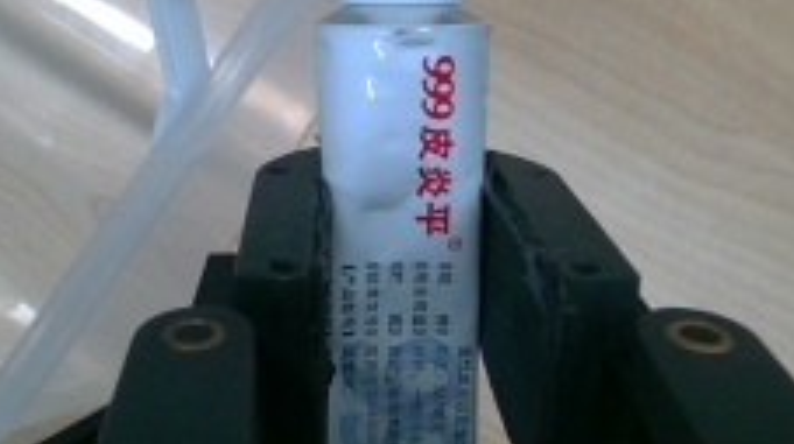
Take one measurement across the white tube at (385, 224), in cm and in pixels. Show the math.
Real size ≈ 1.8 cm
Edges: (333, 223), (480, 226)
Size in the image = √((480 − 333)² + (226 − 223)²) = 147 px
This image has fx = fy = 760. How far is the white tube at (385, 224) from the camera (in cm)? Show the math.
Distance = focal length × real size / size in the image = 760 × 1.8 / 147 = 9.3 cm
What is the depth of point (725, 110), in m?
0.245
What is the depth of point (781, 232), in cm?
23.5
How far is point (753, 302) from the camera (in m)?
0.231
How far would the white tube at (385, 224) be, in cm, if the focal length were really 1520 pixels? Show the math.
Distance = focal length × real size / size in the image = 1520 × 1.8 / 147 = 18.6 cm
